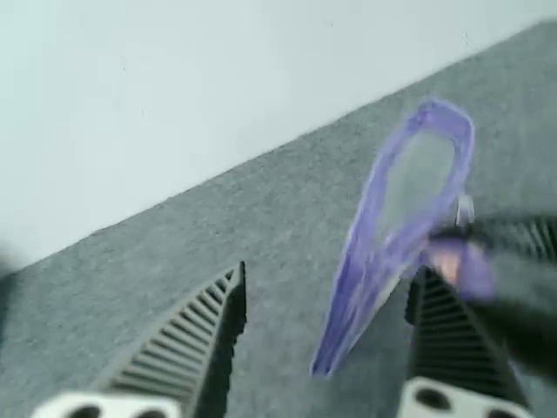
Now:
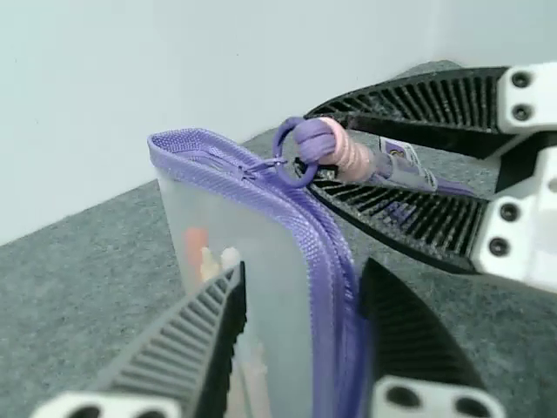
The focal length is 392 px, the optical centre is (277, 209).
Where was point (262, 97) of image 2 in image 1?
[355, 73]
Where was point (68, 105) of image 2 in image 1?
[170, 98]
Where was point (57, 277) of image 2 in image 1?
[166, 259]
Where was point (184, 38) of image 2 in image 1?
[278, 21]
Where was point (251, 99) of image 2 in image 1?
[343, 77]
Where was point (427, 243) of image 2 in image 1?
moved
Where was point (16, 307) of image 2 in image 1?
[133, 286]
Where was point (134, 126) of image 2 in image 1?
[228, 113]
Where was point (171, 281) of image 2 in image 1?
[266, 273]
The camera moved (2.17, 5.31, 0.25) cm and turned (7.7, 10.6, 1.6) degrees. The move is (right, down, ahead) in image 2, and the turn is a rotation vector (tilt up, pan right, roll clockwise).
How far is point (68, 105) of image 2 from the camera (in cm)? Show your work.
Match in image 1: (170, 98)
Lens distortion: small
Without the rotation = (170, 98) rotated by (-7.7, -10.6, -1.6) degrees = (89, 152)
Shift in y = 152 − 105 = 47 px
Pixels from centre = 152 − 209 = -57 px
Depth = (focal length × move down − pixels from centre × move ahead) / shift = (392 × 5.31 − (-57) × 0.25) / 47 = (2081.52 − (-14.25)) / 47 = 2095.77 / 47 = 44.6 cm
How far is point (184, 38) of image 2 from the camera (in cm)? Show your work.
Match in image 1: (278, 21)
Lens distortion: small
Without the rotation = (278, 21) rotated by (-7.7, -10.6, -1.6) degrees = (202, 81)
Shift in y = 81 − 38 = 43 px
Pixels from centre = 81 − 209 = -128 px
Depth = (focal length × move down − pixels from centre × move ahead) / shift = (392 × 5.31 − (-128) × 0.25) / 43 = (2081.52 − (-32)) / 43 = 2113.52 / 43 = 49.2 cm
